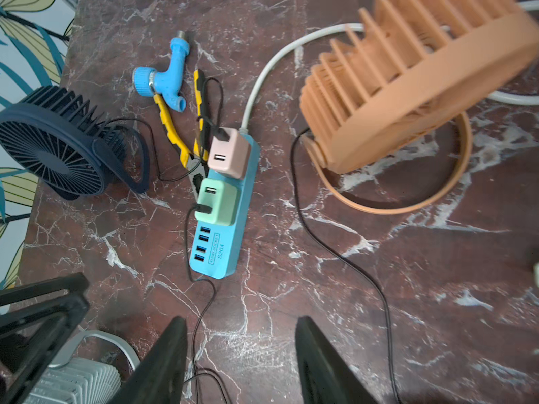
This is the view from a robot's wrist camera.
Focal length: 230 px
Would the white fan survive a crop that discards the left half of the image?
=> no
With x counting up from the image's left edge, would assigning the green charger's x to the white fan by mistake give an x that is too large or too small?
=> too large
